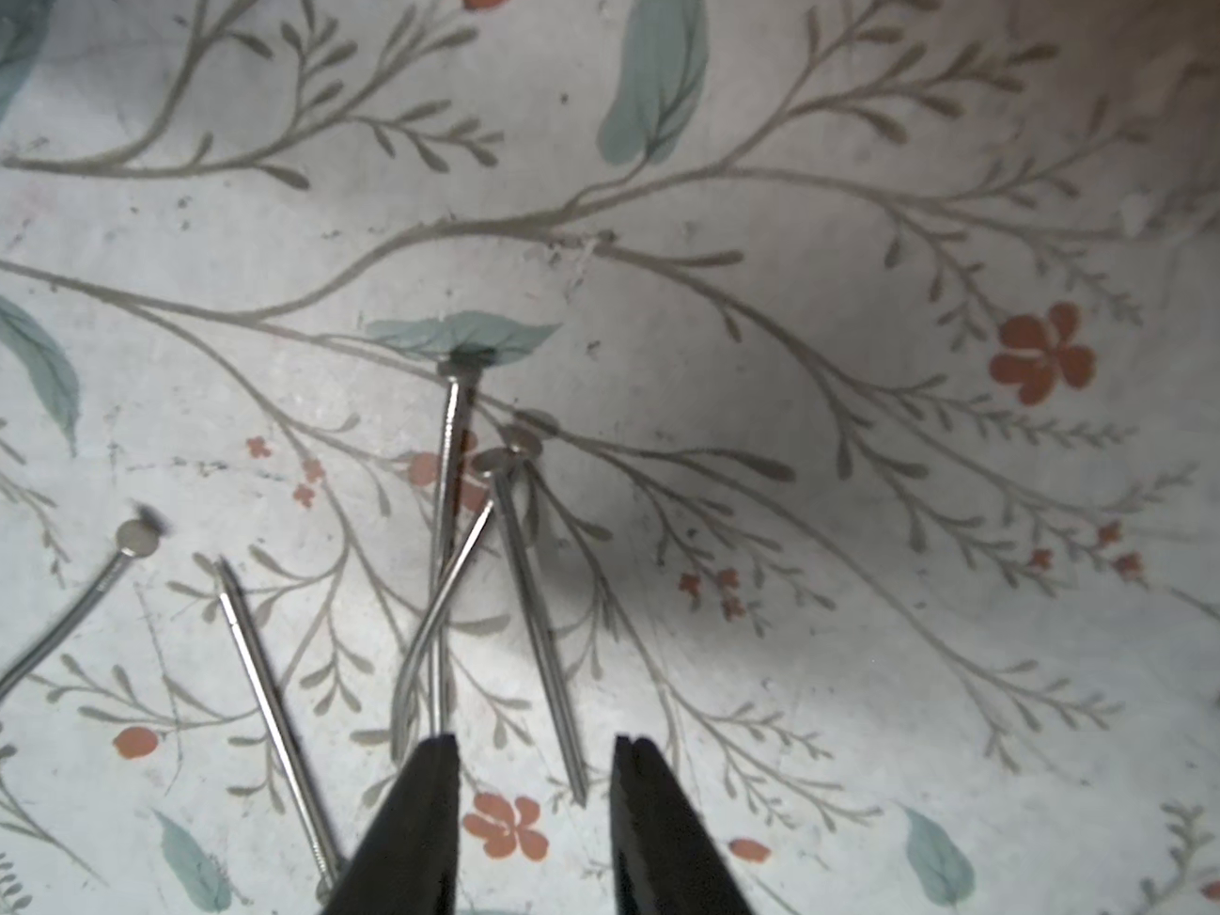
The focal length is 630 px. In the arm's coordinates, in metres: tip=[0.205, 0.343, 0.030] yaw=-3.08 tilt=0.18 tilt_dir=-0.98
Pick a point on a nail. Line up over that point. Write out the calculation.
Nail: pixel (139, 533)
Spot straight below the gripper: (558, 671)
Gap right in the picture ≈ -0.074 m
Gap up in the picture ≈ 0.024 m
Picture right, in the arm's axes = (cos(yaw), sin(yaw)) = (cos(-3.08), sin(-3.08)) = (-0.998, -0.062)
Picture up, in the arm's axes = (-sin(yaw), cos(yaw)) = (0.062, -0.998)
Move = gap right * picture right + gap up * picture up = -0.074 * (-0.998, -0.062) + 0.024 * (0.062, -0.998) = (0.075, -0.019) m
New position = tip + move = (0.205, 0.343) + (0.075, -0.019) = (0.280, 0.324) m
Distance to move = sqrt(0.075^2 + (-0.019)^2) = 0.077 m
Lined up before moving (within 0.02 m)? 0.077 >= 0.02, so no
